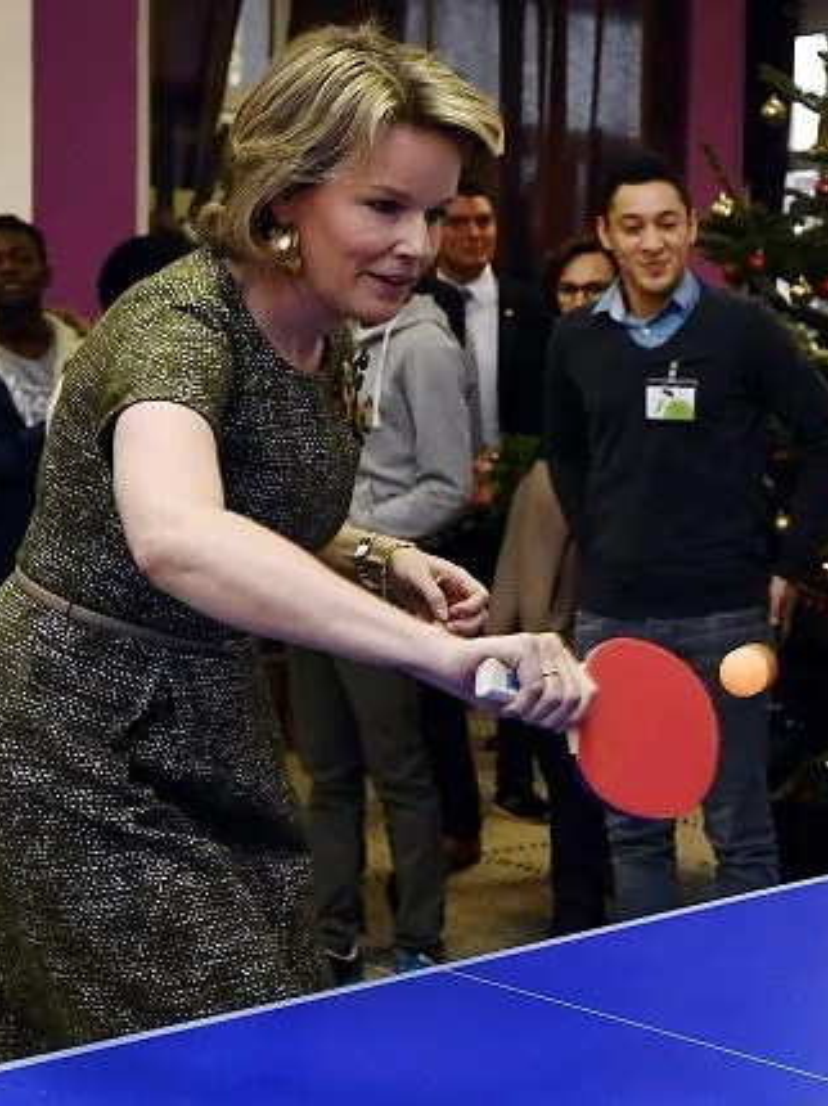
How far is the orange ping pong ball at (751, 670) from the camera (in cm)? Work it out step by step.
Endpoints: (718, 670), (777, 670)
Actual size ≈ 6.3 cm
Apparent size = 777 − 718 = 59 px
Focal length ≈ 2200 px
Distance from the camera = focal length × actual size ÷ apparent size = 2200 × 6.3 ÷ 59 = 234.9 cm
